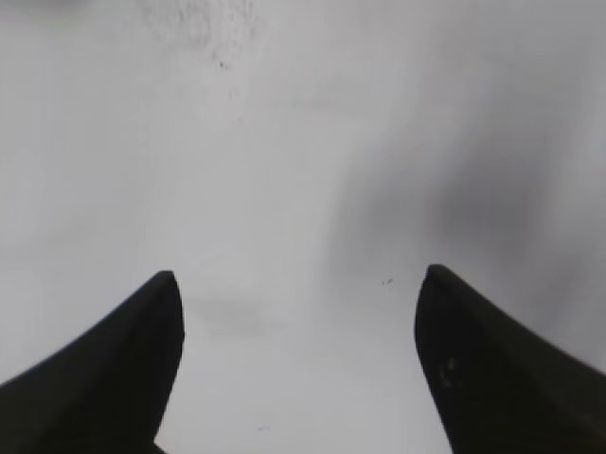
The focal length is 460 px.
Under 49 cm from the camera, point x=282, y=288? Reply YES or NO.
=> YES
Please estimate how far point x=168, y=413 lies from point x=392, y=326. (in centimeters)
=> about 17.6 cm
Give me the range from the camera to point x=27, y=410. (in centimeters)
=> about 6.5 cm
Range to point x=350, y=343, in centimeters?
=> about 30.4 cm
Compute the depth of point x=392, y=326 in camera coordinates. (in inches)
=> about 11.7 in
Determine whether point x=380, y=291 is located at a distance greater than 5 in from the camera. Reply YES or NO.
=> YES
